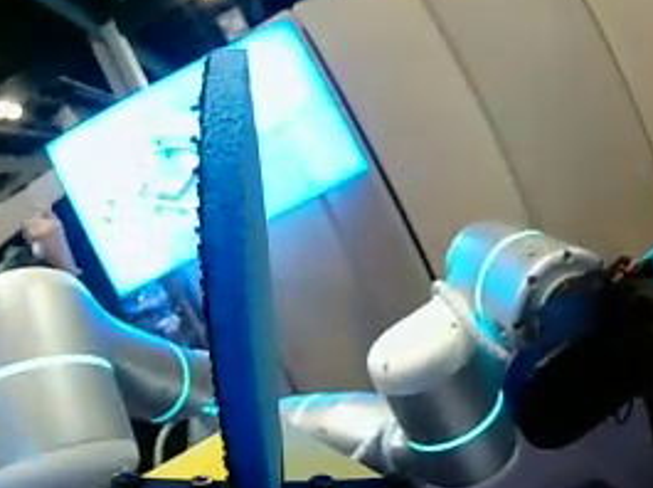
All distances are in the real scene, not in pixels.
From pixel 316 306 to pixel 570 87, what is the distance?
5.152 ft

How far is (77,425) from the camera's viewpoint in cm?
32.0

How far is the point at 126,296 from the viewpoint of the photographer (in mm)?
1814

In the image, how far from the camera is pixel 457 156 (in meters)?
2.133

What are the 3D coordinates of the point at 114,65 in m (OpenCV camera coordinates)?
(-2.525, -2.177, 5.642)

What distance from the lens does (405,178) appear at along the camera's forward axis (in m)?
2.027

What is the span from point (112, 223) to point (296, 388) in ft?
3.420

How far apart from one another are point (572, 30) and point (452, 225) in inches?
46.32

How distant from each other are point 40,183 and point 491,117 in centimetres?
213.8

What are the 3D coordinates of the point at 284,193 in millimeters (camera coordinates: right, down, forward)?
(-152, -185, 1889)

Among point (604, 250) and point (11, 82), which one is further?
point (11, 82)

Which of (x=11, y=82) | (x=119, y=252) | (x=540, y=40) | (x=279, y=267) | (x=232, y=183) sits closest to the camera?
(x=232, y=183)

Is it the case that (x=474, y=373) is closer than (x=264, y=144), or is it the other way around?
(x=474, y=373)

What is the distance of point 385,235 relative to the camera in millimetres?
2012

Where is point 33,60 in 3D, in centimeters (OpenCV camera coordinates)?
(-369.9, -237.1, 557.6)

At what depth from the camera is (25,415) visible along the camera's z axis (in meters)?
0.304

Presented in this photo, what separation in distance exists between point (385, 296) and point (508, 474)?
136.6cm

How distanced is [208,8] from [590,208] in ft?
19.031

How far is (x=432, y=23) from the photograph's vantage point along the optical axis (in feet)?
7.016

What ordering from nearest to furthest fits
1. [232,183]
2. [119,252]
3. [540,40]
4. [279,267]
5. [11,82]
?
[232,183]
[119,252]
[279,267]
[540,40]
[11,82]

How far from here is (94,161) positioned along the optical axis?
1742 mm

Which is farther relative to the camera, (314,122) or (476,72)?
(476,72)

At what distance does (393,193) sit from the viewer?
200.6 cm
